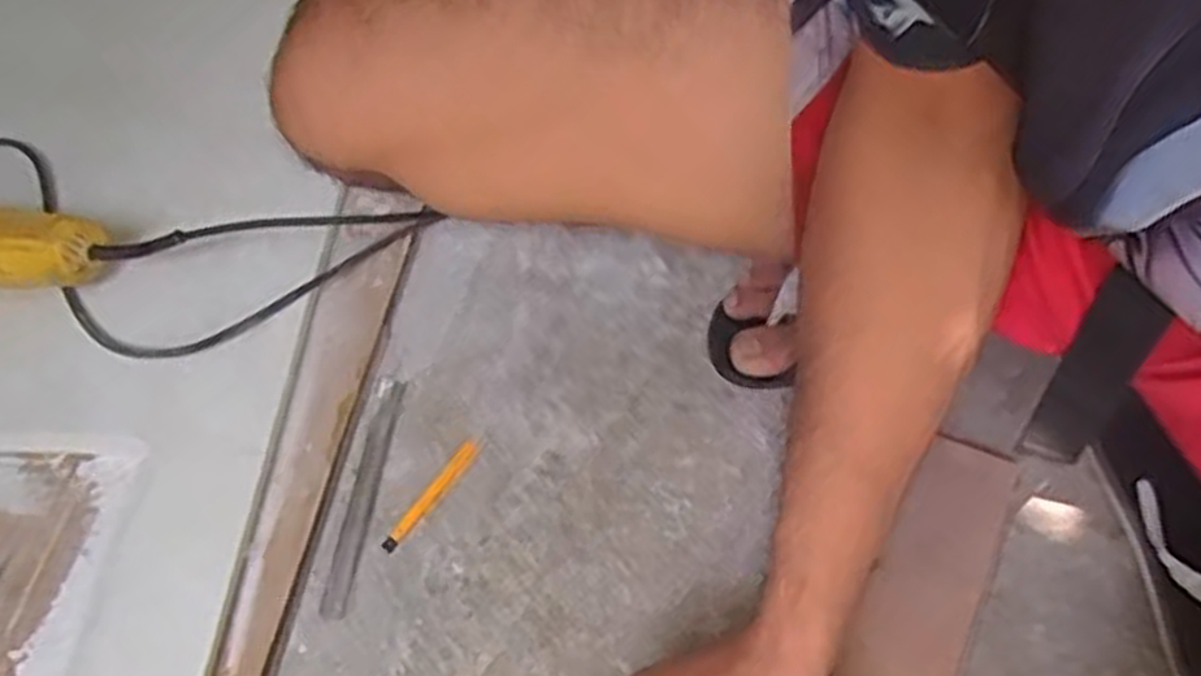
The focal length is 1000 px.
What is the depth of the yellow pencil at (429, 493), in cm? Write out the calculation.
Edges: (477, 440), (386, 551)
Real size parallel to the image plane ≈ 9.7 cm
Size in the image = √((477 - 386)² + (551 - 440)²) = 144 px
Depth = focal length × real size / size in the image = 1000 × 9.7 / 144 = 67.4 cm
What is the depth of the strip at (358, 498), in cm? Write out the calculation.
Edges: (396, 379), (329, 620)
Real size parallel to the image plane ≈ 16.9 cm
Size in the image = √((396 - 329)² + (620 - 379)²) = 250 px
Depth = focal length × real size / size in the image = 1000 × 16.9 / 250 = 67.6 cm
